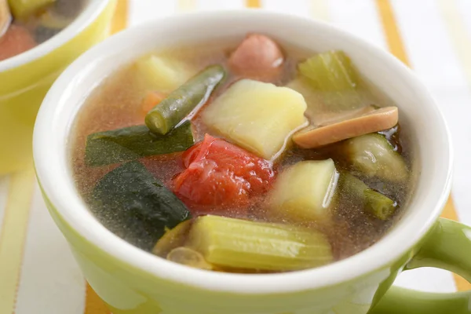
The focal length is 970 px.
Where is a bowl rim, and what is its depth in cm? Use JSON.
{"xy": [219, 279], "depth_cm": 22.5}
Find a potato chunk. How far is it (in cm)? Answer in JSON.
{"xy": [257, 115], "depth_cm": 27.8}
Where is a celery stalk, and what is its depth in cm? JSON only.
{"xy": [257, 244], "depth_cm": 24.3}
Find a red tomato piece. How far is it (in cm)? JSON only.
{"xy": [220, 177], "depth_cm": 26.0}
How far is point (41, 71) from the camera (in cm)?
30.3
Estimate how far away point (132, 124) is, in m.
0.287
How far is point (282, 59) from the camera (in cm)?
31.1
